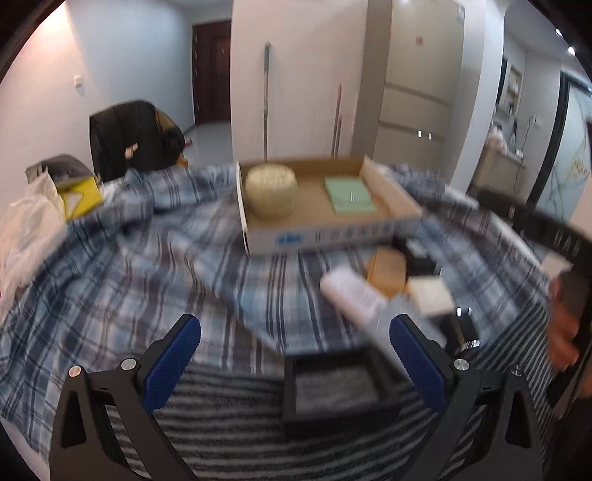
From the viewpoint of this photo, the open black box seen at <333, 389> is 14.5 cm away.
From the viewpoint of this photo, the point at <259, 129> is 153.8 cm away.
From the viewpoint of this photo, the point at <441, 231> is 32.5 cm away.
From the viewpoint of this photo, the point at <331, 81> is 130.9 cm away.
From the viewpoint of this photo, the point at <419, 373> is 7.0 cm away.
From the viewpoint of this photo, the point at <365, 232> is 27.3 cm away.
The point at <347, 246> is at a depth of 28.2 cm.
The point at <327, 109> has a depth from the camera of 146.0 cm.
